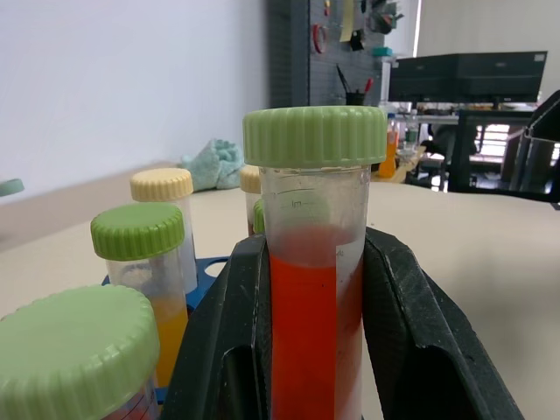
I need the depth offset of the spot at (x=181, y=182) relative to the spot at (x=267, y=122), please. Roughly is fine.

12 cm

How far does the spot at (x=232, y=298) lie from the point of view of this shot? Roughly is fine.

7 cm

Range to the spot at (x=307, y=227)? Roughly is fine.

8 cm

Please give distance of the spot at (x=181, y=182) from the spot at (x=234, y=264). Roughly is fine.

13 cm

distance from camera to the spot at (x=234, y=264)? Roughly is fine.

8 cm

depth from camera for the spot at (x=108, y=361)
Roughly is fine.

7 cm

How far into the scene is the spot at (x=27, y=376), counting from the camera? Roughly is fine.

6 cm

